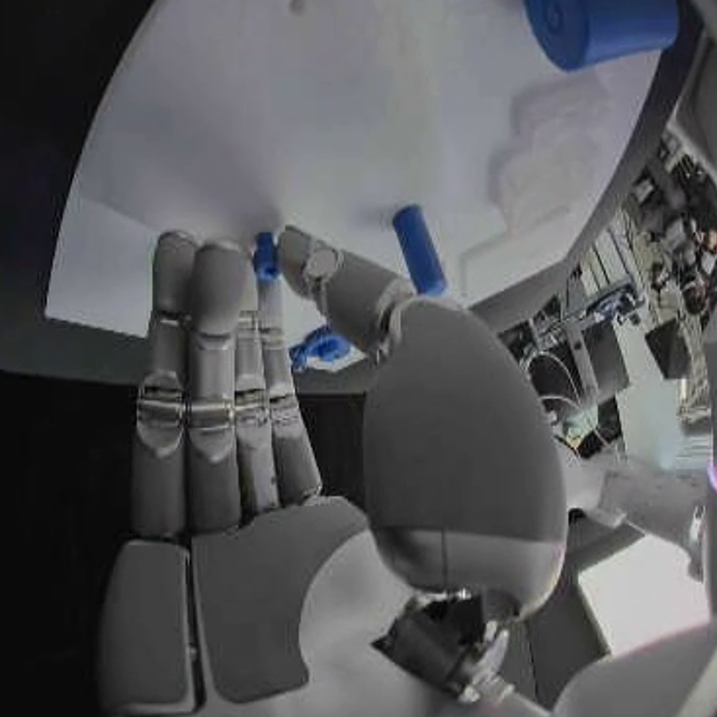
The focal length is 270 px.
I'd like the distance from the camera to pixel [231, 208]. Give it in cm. Approx. 9 cm.
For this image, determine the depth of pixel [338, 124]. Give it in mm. Approx. 84 mm.
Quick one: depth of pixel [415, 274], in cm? Approx. 12 cm.
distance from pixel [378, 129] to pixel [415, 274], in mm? Approx. 56 mm.
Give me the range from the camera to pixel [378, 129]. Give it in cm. Approx. 9 cm.
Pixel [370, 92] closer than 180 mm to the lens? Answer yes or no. Yes.
